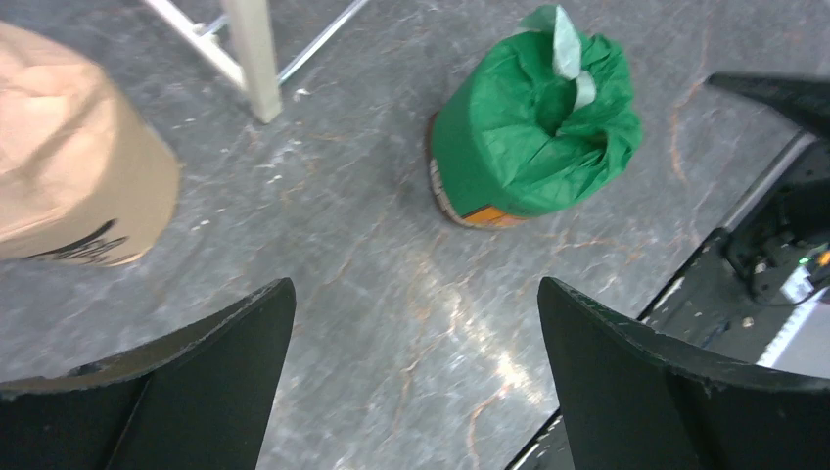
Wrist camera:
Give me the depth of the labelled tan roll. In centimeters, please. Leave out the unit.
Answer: 19.0
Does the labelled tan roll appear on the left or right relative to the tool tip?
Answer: left
